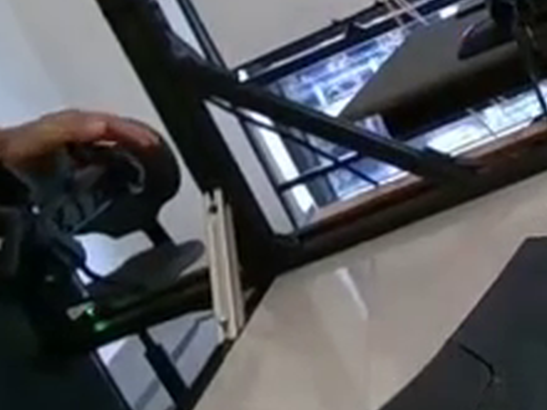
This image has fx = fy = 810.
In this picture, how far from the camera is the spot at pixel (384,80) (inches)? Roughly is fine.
49
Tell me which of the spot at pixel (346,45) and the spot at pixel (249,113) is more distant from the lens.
spot at pixel (346,45)
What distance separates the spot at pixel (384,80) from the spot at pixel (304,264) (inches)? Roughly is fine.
19
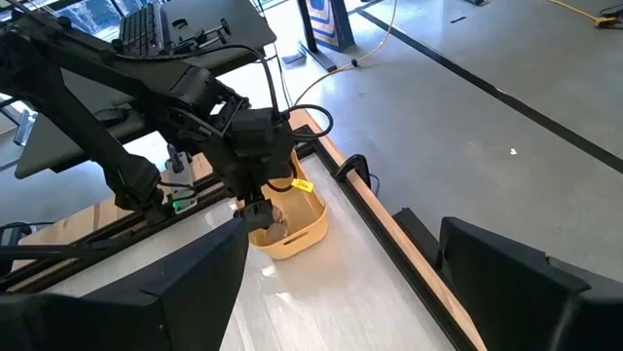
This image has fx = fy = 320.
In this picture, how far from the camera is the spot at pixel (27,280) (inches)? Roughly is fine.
26
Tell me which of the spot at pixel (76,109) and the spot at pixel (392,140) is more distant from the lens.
spot at pixel (392,140)
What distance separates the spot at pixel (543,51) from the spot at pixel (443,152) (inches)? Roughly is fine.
44
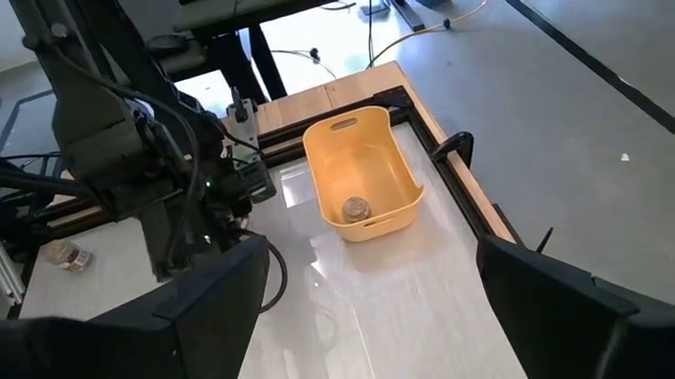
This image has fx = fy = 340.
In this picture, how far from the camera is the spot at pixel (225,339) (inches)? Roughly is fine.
3
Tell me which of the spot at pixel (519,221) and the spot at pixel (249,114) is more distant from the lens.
spot at pixel (519,221)
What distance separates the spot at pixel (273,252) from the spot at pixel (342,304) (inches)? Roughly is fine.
5
